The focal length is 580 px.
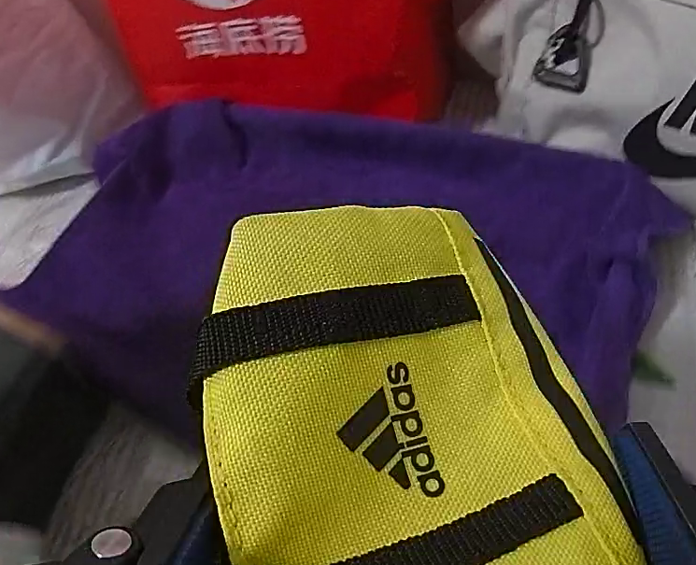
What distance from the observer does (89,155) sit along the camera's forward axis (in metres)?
0.426

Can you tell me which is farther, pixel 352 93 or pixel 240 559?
pixel 352 93

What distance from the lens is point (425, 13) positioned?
33.3 centimetres

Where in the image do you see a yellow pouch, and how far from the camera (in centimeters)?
(410, 467), 9.3 centimeters

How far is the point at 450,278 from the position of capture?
11.8 centimetres

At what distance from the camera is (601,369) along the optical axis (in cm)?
22.5

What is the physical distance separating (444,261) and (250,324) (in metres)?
0.043

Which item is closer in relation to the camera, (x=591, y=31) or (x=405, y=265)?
(x=405, y=265)

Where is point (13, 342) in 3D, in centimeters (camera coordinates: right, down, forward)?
(-17.2, 3.0, 25.7)

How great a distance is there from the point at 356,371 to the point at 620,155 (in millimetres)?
256

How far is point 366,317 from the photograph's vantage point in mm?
110

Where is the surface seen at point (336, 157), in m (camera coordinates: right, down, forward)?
(-0.008, -0.082, 0.375)

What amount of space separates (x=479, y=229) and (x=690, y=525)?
0.255 m

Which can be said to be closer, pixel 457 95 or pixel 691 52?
pixel 691 52

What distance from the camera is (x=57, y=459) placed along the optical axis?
10.21 inches

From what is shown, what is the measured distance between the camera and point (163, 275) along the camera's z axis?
34.3 centimetres

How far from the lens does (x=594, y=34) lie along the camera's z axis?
0.272 meters

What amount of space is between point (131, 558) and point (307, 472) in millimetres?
32
